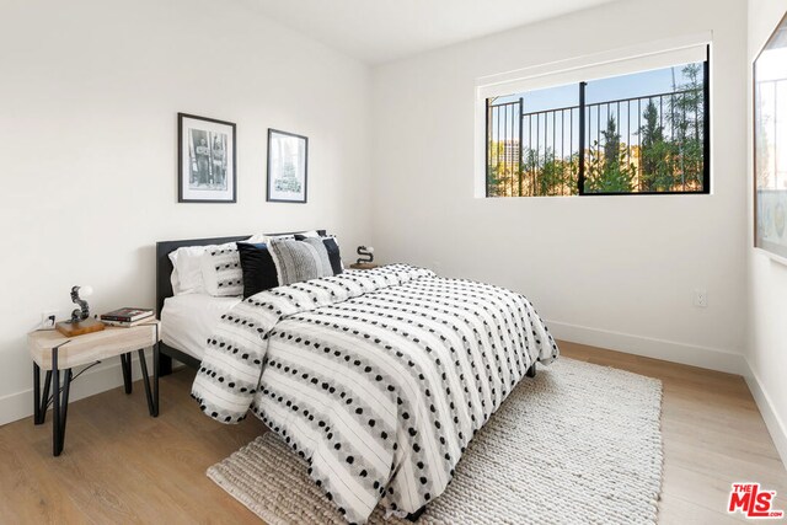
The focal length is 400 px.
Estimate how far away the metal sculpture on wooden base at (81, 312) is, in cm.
213.9
